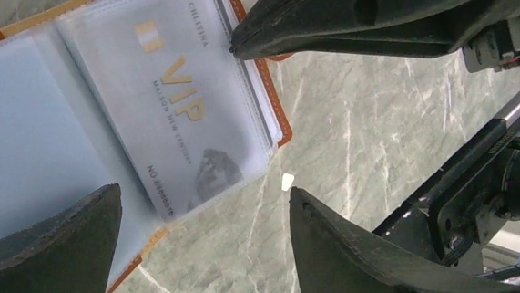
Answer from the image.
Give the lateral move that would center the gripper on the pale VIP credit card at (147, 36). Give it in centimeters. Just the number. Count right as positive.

-2.2

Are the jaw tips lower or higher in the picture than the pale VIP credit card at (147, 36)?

lower

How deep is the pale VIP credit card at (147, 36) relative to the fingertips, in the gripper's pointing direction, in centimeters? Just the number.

4.9

